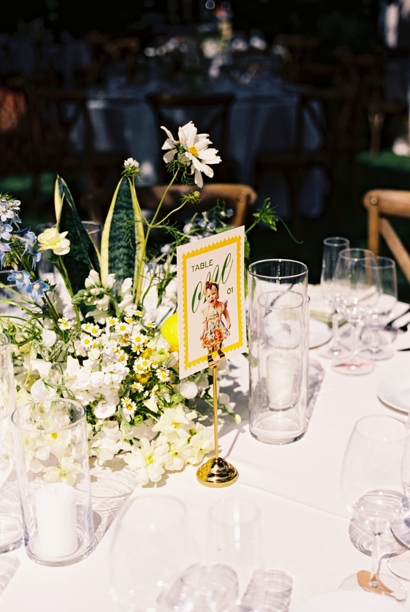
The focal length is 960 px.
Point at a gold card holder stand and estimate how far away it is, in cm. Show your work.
Position in the image: (216, 464)
Opposite edges: (217, 487), (220, 352)
Size in pixels = √((220 − 217)² + (487 − 352)²) = 135 px
Real size ≈ 16.9 cm
Depth = focal length × real size / size in pixels = 960 × 16.9 / 135 = 120.2 cm
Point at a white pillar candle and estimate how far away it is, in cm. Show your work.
Position in the image: (56, 519)
Opposite edges: (54, 482), (59, 556)
Size in pixels = √((59 − 54)² + (556 − 482)²) = 74 px
Real size ≈ 8.2 cm
Depth = focal length × real size / size in pixels = 960 × 8.2 / 74 = 106.4 cm
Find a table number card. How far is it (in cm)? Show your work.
Position in the image: (211, 298)
Opposite edges: (203, 368), (218, 234)
Size in pixels = √((218 − 203)² + (368 − 234)²) = 135 px
Real size ≈ 16.6 cm
Depth = focal length × real size / size in pixels = 960 × 16.6 / 135 = 118.0 cm
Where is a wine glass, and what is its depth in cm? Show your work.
Position in the image: (354, 300)
Opposite edges: (352, 374), (356, 248)
Size in pixels = √((356 − 352)² + (374 − 248)²) = 126 px
Real size ≈ 20.3 cm
Depth = focal length × real size / size in pixels = 960 × 20.3 / 126 = 154.7 cm
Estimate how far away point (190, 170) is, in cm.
120.5
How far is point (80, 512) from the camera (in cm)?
107.6
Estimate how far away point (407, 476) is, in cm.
103.5
